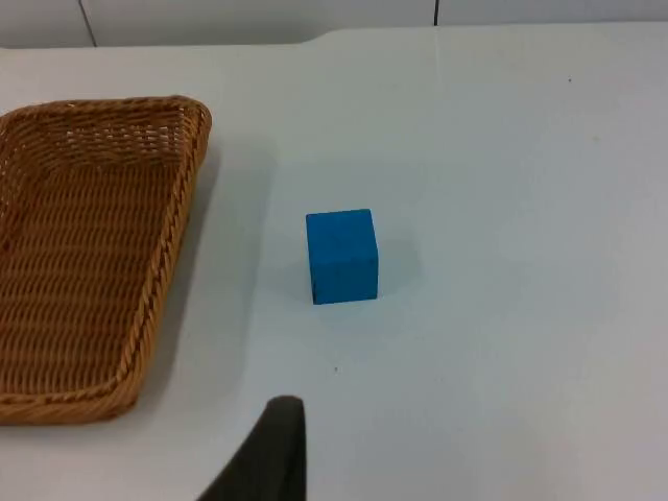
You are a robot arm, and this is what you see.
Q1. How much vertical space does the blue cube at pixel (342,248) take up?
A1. Approximately 52 mm.

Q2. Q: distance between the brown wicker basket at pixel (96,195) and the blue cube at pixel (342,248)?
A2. Approximately 235 mm.

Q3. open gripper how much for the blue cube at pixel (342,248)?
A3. Approximately 48 mm.

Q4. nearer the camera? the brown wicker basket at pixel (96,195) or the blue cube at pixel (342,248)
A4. The blue cube.

